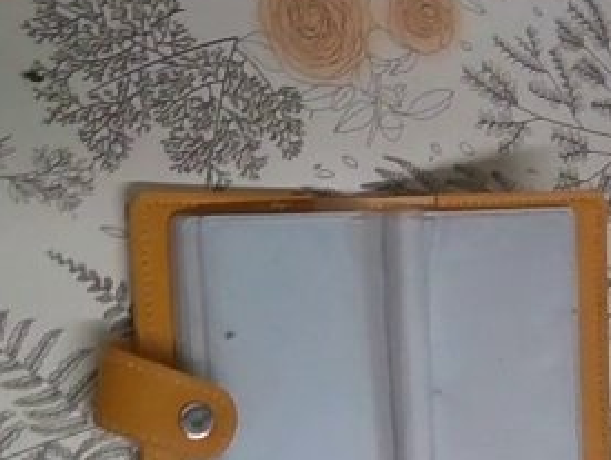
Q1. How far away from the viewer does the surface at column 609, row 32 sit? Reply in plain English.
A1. Its depth is about 34.5 cm.

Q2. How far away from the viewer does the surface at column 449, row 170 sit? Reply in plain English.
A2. Its depth is about 30.4 cm.

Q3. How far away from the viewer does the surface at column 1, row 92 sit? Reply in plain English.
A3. Its depth is about 24.3 cm.

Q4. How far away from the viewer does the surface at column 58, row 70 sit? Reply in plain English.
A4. Its depth is about 25.0 cm.

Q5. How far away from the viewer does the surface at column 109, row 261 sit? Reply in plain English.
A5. Its depth is about 25.0 cm.

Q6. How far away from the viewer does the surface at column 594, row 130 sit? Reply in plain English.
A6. Its depth is about 33.6 cm.

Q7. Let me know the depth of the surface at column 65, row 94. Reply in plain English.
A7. It's 25.0 cm away.

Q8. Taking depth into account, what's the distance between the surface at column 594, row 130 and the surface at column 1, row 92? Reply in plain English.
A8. About 21.5 cm, straight-line.

